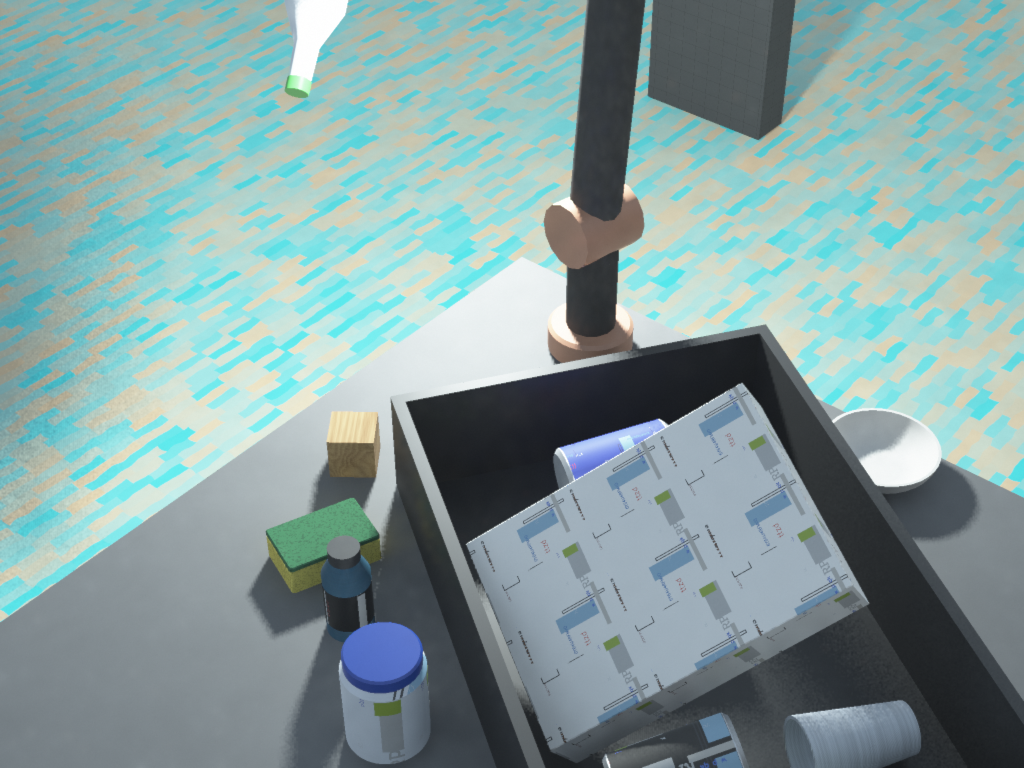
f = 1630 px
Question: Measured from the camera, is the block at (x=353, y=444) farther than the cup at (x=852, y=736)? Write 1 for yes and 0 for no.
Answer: 1

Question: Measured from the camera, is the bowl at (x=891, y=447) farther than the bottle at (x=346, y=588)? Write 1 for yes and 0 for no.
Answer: 1

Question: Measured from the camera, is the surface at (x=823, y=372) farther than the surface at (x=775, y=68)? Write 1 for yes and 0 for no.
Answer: 0

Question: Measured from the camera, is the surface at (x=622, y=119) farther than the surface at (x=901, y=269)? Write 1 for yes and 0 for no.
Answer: 0

